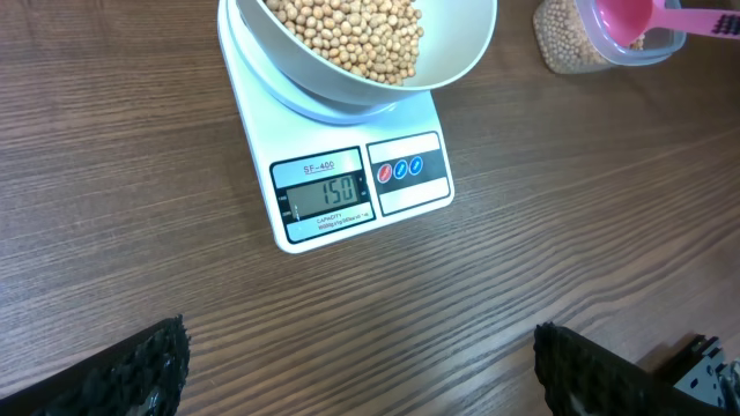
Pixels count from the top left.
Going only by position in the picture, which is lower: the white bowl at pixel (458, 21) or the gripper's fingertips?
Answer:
The gripper's fingertips are lower in the picture.
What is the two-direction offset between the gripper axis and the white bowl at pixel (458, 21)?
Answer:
To line the gripper up with the white bowl at pixel (458, 21) in its own frame, it should move 6.0 centimeters to the right and 7.5 centimeters up.
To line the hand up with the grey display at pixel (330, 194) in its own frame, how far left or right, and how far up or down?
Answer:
Shift 2.8 centimeters to the left and 3.4 centimeters down.
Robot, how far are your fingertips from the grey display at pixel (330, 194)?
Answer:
Estimated at 17.4 centimeters.
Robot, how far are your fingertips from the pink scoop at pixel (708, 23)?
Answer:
Estimated at 42.8 centimeters.
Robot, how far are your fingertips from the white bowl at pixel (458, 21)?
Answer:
Estimated at 23.9 centimeters.
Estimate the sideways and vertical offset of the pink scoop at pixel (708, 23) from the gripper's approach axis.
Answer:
In gripper coordinates, pointing the fingers straight at the pink scoop at pixel (708, 23) calls for a shift of 29.8 centimeters to the right and 7.4 centimeters up.
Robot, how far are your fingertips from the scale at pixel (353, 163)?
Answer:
Estimated at 18.7 centimeters.
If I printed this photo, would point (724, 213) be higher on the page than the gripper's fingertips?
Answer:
Yes.
